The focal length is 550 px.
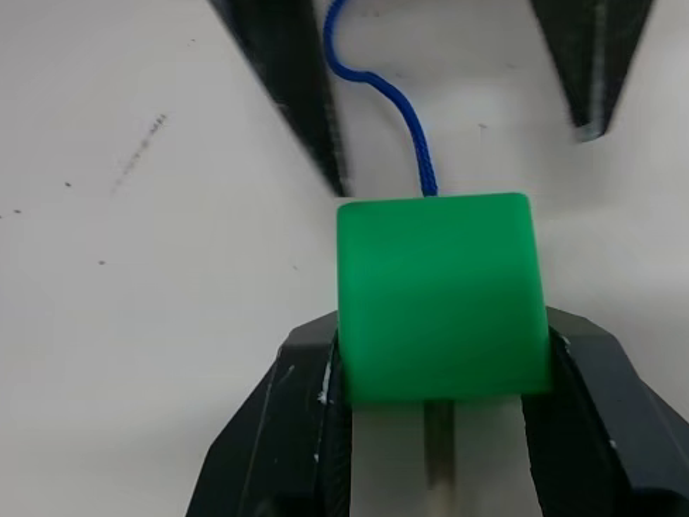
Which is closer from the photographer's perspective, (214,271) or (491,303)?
(491,303)

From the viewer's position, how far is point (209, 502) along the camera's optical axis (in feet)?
0.198

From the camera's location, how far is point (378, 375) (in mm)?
74

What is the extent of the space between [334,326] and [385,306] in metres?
0.012

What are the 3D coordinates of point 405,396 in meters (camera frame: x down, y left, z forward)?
(0.018, -0.008, 0.073)

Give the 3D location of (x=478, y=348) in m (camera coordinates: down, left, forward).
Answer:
(0.012, -0.018, 0.072)

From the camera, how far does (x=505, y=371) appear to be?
0.235ft

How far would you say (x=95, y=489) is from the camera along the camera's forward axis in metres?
0.096

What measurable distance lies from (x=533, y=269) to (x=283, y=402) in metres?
0.038

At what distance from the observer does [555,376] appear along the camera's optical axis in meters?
0.071

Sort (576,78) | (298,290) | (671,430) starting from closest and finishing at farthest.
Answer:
(671,430) < (576,78) < (298,290)

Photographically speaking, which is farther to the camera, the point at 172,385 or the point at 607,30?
the point at 172,385

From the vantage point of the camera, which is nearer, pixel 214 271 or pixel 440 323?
pixel 440 323

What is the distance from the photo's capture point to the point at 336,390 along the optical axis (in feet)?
0.234

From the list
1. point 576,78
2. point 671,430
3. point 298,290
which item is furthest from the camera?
point 298,290

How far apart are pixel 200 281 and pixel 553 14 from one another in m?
0.077

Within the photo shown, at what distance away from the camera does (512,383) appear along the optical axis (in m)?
0.071

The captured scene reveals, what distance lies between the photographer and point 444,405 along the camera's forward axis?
89 millimetres

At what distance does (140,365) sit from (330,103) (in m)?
0.059

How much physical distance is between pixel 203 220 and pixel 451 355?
6.0 cm

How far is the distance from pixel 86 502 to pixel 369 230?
0.226 ft

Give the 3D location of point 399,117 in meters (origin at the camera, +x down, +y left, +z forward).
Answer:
(-0.028, -0.011, 0.112)

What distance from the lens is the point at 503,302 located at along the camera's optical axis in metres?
0.074
